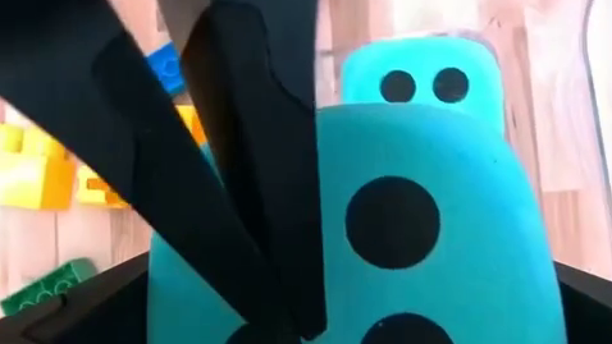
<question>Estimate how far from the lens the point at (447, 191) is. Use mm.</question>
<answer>81</answer>
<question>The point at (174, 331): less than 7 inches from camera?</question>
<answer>Yep.</answer>
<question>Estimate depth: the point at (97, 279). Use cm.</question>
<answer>8.0</answer>
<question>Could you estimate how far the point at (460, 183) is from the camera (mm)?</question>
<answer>81</answer>
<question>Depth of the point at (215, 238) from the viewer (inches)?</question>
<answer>2.3</answer>
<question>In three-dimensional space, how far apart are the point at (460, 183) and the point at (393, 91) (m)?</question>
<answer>0.133</answer>
